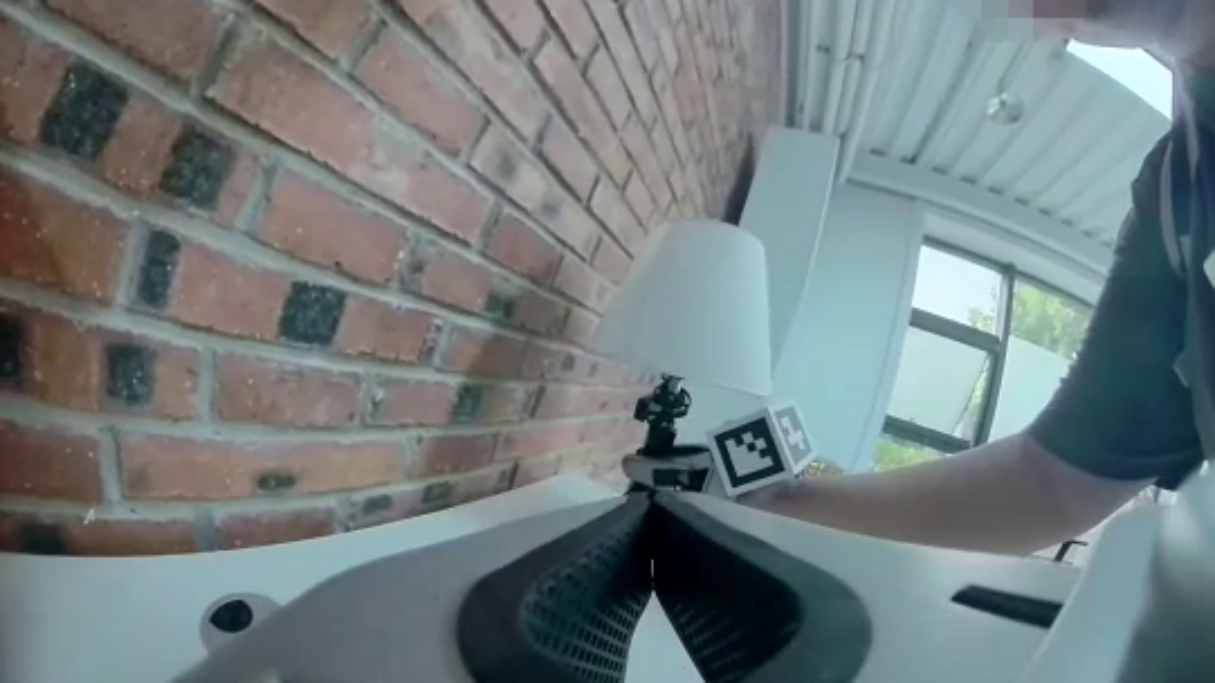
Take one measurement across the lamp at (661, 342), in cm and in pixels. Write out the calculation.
Actual size ≈ 18.7 cm
Edge pixels: (591, 342), (769, 342)
Size in pixels = 769 - 591 = 178 px
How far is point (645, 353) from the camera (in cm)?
31.4
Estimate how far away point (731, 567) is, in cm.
6.5
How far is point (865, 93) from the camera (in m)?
1.28
